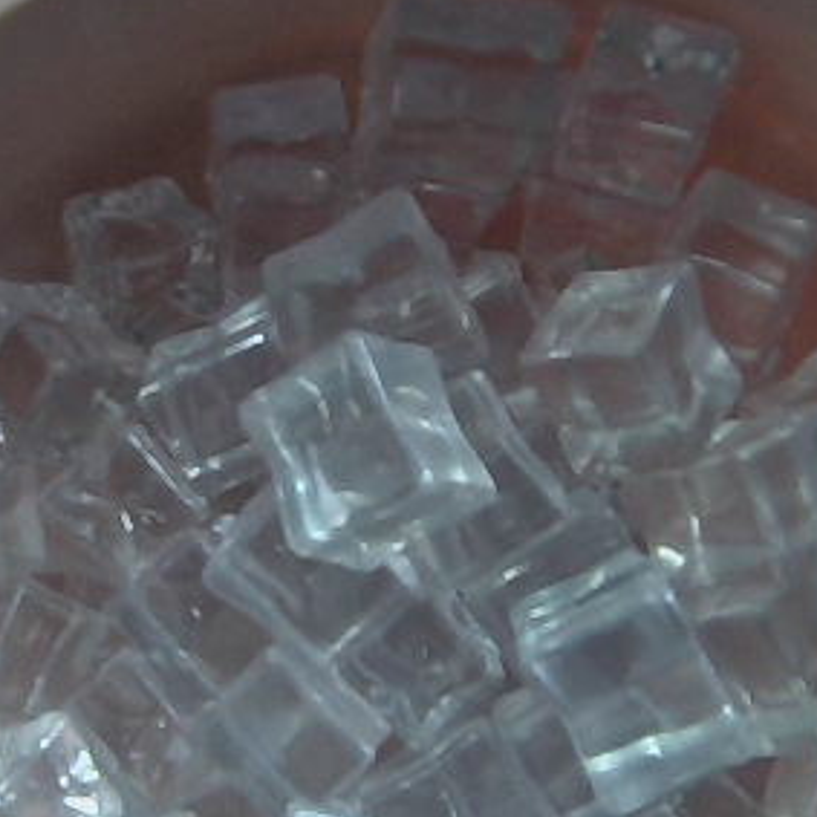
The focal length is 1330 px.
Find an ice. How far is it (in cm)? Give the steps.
Location: (356, 428)
Opposite edges: (314, 352), (405, 542)
Size in the image = √((405 - 314)² + (542 - 352)²) = 211 px
Real size ≈ 2.8 cm
Distance = focal length · real size / size in the image = 1330 · 2.8 / 211 = 17.6 cm
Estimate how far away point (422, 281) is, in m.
0.190
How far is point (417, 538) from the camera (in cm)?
18.0
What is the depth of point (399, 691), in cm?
19.4
